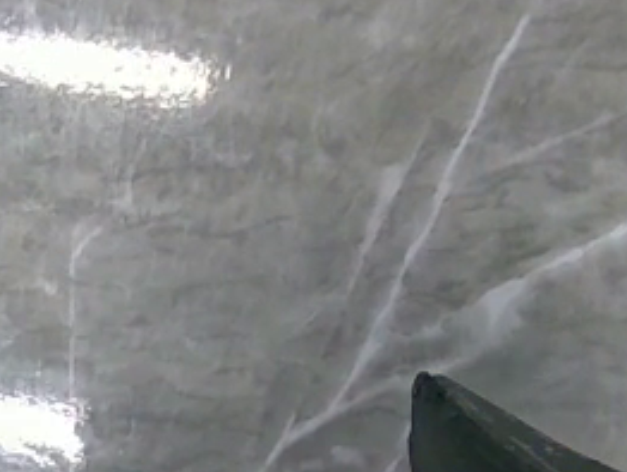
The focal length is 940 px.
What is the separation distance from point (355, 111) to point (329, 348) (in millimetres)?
62

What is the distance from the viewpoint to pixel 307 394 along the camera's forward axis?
0.25m

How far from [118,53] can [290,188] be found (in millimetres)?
56

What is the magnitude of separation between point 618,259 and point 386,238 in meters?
0.06

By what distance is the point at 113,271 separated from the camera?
24.1 cm

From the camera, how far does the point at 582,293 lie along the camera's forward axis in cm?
25.7

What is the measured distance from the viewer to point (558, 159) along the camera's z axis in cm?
25.3

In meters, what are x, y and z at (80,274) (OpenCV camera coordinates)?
(-0.061, 0.010, 0.240)

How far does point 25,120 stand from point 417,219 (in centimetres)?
10.5

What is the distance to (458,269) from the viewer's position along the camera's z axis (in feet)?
0.83

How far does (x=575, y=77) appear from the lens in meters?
0.25

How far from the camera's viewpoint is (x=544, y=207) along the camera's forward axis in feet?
0.83

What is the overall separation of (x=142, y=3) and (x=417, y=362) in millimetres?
117

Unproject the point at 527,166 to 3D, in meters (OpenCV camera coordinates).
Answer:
(0.054, -0.018, 0.253)

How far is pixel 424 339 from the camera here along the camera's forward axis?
0.25 meters

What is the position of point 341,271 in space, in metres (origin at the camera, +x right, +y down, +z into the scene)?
(0.007, 0.010, 0.248)

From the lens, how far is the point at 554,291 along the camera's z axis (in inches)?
10.07

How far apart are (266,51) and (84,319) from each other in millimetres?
84
